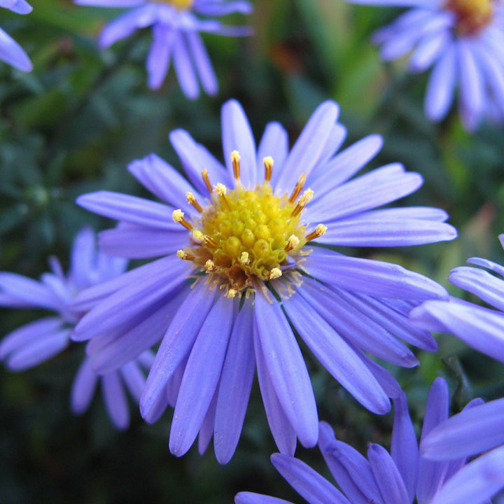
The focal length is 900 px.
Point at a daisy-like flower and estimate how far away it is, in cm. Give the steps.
Position in the image: (260, 279)
Edges: (95, 366), (420, 184)
Size in pixels = √((420 - 95)² + (366 - 184)²) = 372 px
Physical size ≈ 2.4 cm
Distance = focal length × physical size / size in pixels = 900 × 2.4 / 372 = 5.8 cm
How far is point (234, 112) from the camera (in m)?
0.065
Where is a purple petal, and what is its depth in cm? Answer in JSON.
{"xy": [234, 385], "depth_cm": 5.5}
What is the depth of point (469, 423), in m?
0.047
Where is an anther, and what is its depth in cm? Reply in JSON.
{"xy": [235, 164], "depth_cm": 6.3}
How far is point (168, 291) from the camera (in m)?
0.059
